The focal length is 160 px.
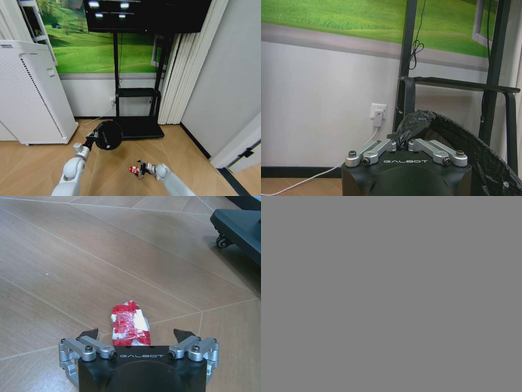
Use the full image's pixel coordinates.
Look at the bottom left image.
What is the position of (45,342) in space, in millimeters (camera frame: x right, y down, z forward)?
(-111, 63, 214)

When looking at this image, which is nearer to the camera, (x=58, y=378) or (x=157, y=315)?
(x=58, y=378)

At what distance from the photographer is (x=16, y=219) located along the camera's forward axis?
35.6 centimetres

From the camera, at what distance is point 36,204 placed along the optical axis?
1.342ft

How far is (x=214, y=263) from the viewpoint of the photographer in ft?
1.40

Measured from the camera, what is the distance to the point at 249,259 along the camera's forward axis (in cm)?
47.8

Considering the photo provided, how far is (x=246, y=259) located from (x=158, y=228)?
0.28 meters

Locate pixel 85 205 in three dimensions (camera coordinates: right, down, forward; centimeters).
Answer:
(-12.5, -26.1, 46.2)

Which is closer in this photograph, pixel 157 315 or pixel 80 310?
pixel 80 310

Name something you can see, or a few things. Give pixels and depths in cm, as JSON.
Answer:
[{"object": "crumpled red-and-white wrapper", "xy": [129, 324], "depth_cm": 21.3}]

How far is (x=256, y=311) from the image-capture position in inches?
13.66

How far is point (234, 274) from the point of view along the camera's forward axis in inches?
16.33

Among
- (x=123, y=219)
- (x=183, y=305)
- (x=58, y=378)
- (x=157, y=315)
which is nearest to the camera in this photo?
(x=58, y=378)

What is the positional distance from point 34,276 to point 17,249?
3.11 inches

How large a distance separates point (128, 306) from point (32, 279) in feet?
0.56

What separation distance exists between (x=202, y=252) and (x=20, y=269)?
0.44 m

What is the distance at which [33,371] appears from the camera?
0.19 meters

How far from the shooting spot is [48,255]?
31.0 cm
